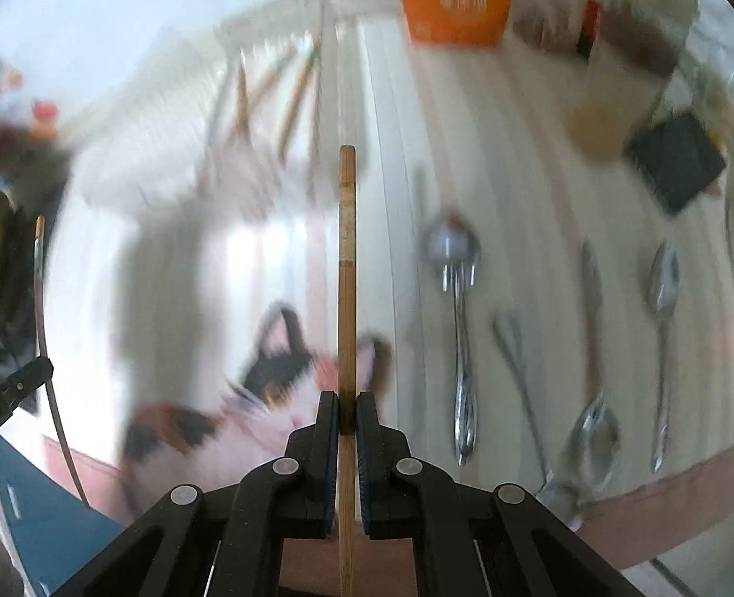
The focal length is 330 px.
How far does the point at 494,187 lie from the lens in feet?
0.68

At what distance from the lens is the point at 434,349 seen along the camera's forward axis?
19.3cm

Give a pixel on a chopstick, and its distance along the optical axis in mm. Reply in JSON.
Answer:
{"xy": [347, 296], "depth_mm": 121}

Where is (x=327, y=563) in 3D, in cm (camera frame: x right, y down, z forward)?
(-2.5, 18.9, 18.0)

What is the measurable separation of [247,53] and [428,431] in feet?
1.40

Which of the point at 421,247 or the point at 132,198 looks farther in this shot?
the point at 132,198

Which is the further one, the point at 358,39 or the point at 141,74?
the point at 141,74

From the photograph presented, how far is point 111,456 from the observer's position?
0.748ft

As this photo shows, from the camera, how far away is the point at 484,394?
18.1 centimetres

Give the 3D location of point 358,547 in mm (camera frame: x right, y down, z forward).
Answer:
(-3, 164, 174)

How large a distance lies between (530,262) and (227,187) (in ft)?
0.78

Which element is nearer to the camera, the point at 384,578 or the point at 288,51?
the point at 384,578

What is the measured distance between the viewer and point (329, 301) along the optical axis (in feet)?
0.70

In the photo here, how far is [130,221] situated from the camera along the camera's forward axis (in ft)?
0.91

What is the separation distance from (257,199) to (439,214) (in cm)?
13.8

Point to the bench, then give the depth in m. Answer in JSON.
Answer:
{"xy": [520, 210], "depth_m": 0.199}

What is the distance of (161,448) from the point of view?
0.22 metres

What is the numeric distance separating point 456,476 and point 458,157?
8.31 inches

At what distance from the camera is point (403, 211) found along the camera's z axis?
0.707ft
